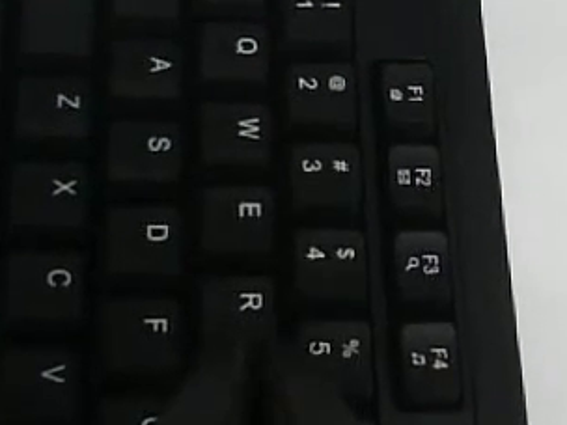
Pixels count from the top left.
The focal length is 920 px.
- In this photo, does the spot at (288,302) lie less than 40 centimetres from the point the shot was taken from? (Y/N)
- Y
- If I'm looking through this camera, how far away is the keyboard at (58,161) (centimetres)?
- About 18.5 centimetres from the camera.
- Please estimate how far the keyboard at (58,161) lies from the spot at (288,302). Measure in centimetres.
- They're about 5.5 centimetres apart.
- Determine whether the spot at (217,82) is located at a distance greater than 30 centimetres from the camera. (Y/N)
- N
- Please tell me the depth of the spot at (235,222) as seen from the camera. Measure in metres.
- That's 0.183 metres.
